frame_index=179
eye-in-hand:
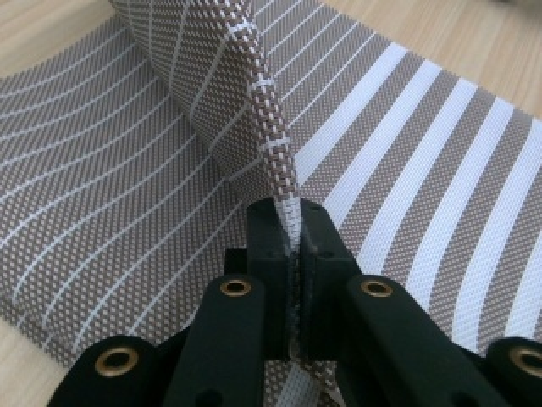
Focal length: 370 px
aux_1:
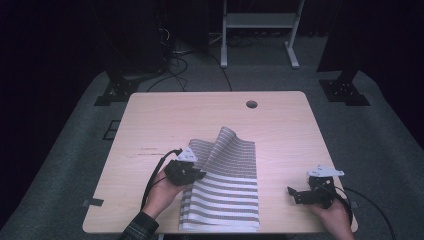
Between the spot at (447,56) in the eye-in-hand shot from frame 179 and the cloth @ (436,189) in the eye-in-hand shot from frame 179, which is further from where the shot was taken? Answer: the spot at (447,56) in the eye-in-hand shot from frame 179
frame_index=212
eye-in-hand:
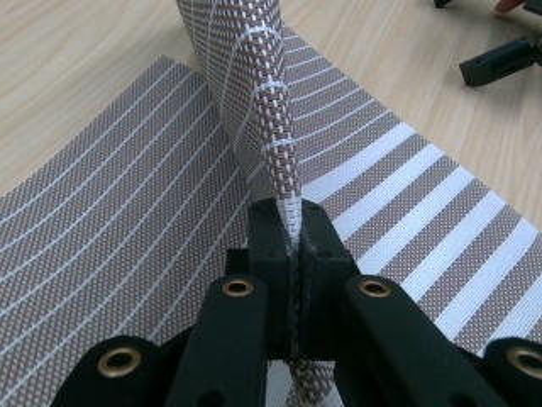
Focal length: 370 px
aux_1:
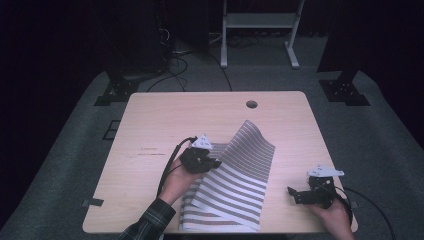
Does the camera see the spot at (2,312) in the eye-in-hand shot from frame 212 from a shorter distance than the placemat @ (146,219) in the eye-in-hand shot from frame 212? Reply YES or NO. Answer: YES
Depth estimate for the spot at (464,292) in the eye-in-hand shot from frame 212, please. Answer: about 19.6 centimetres
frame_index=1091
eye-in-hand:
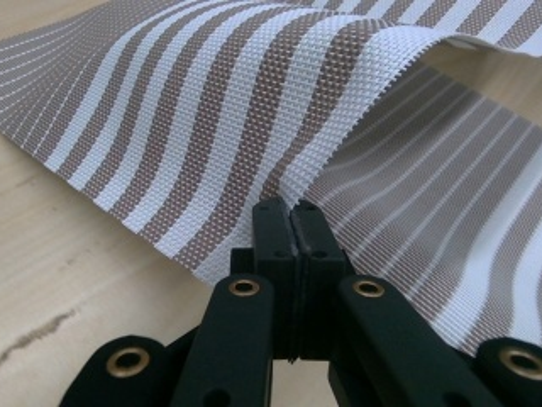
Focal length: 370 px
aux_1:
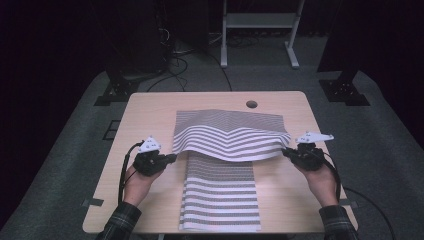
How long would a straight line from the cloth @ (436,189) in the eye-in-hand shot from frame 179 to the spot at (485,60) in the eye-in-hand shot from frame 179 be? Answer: about 11.5 centimetres
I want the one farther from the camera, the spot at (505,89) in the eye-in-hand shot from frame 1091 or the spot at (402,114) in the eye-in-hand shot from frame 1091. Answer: the spot at (505,89) in the eye-in-hand shot from frame 1091
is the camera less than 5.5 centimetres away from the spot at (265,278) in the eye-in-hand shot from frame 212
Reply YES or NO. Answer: NO
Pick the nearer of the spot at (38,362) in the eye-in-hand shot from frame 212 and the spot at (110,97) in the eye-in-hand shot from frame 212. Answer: the spot at (38,362) in the eye-in-hand shot from frame 212
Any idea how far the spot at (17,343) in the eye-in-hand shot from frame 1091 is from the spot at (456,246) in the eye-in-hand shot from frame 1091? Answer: about 21.3 centimetres
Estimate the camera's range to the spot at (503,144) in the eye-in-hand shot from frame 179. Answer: about 20.4 centimetres
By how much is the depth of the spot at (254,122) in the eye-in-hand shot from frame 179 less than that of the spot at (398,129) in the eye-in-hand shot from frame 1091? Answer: 15.7 centimetres
